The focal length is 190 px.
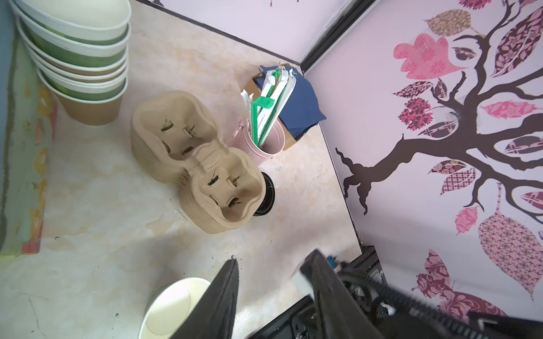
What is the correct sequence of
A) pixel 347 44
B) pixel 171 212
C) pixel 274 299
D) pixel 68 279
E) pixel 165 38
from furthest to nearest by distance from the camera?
1. pixel 347 44
2. pixel 165 38
3. pixel 274 299
4. pixel 171 212
5. pixel 68 279

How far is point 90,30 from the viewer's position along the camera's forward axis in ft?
0.589

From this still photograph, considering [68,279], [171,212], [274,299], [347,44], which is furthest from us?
[347,44]

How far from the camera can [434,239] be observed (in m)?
0.539

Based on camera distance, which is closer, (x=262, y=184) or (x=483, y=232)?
(x=262, y=184)

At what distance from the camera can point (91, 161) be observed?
0.297 meters

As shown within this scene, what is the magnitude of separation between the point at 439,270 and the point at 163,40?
917 millimetres

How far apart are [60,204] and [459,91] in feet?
2.733

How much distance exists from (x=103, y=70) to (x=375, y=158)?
0.702 m

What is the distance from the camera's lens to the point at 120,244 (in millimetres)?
284

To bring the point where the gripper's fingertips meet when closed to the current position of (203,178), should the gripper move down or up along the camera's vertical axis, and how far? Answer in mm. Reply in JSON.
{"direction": "up", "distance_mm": 27}

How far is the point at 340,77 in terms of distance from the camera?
733 mm

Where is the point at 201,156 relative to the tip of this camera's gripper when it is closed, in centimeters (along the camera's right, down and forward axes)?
(-10.4, -5.7, 18.0)

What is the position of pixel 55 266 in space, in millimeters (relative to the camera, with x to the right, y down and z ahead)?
(-279, 125, 242)

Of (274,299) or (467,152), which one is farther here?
(467,152)

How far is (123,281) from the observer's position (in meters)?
0.273

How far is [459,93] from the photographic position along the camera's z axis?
0.485 meters

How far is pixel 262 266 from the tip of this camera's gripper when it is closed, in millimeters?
348

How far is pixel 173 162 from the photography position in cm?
25.1

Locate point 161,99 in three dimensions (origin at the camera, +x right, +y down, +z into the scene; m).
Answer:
(-0.162, -0.083, 0.270)

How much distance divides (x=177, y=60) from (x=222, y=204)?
355 millimetres

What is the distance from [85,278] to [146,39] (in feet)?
1.434

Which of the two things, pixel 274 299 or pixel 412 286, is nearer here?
pixel 274 299

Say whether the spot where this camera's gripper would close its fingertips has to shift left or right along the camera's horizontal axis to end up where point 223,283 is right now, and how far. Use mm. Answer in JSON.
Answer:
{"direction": "left", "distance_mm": 19}

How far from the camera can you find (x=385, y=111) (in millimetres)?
619

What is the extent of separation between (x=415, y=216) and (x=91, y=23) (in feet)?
2.509

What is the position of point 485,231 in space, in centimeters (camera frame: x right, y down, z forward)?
(51.2, 15.9, 46.1)
